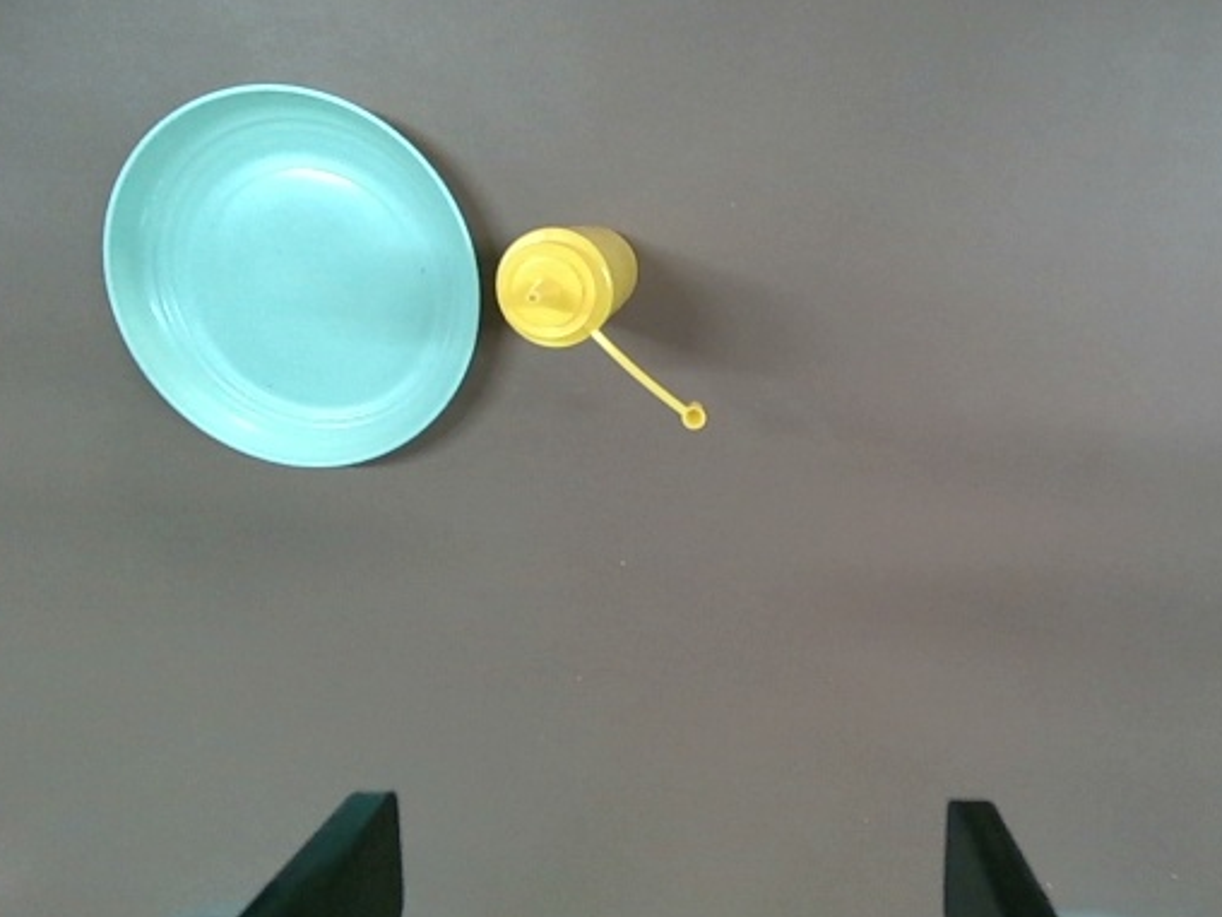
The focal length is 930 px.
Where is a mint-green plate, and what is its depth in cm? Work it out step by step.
Pixel: (292, 275)
Endpoints: (149, 131), (437, 419)
Apparent size = √((437 − 149)² + (419 − 131)²) = 407 px
Physical size ≈ 20.1 cm
Depth = focal length × physical size ÷ apparent size = 930 × 20.1 ÷ 407 = 45.9 cm
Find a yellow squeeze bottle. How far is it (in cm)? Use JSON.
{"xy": [564, 287], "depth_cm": 37.0}
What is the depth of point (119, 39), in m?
0.481
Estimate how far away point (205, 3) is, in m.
0.477
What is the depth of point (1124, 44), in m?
0.481
